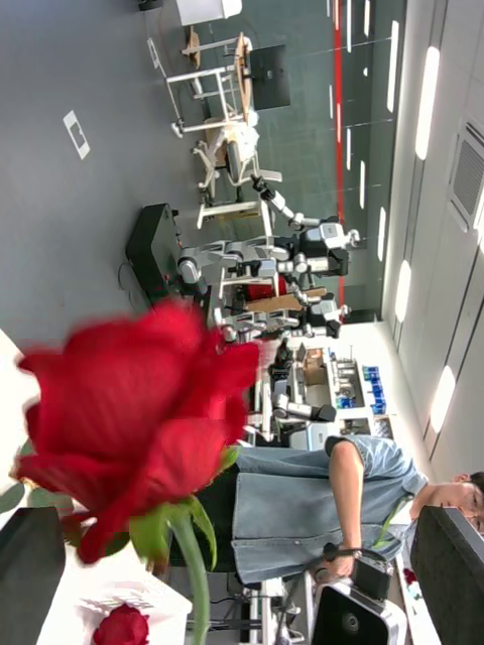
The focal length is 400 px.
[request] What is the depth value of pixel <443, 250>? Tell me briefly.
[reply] The depth at pixel <443, 250> is 4.66 metres.
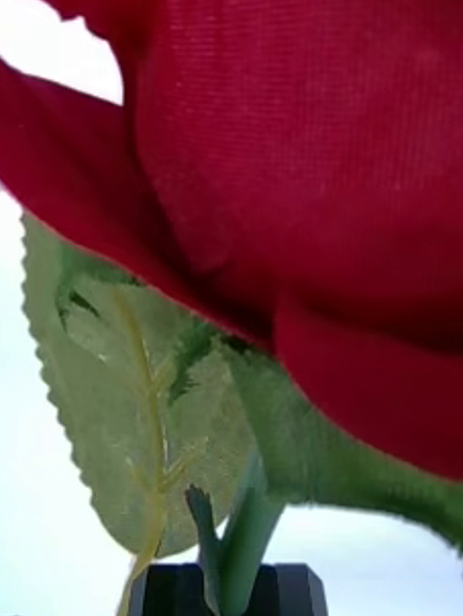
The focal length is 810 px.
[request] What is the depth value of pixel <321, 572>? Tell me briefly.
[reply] The depth at pixel <321, 572> is 0.29 metres.
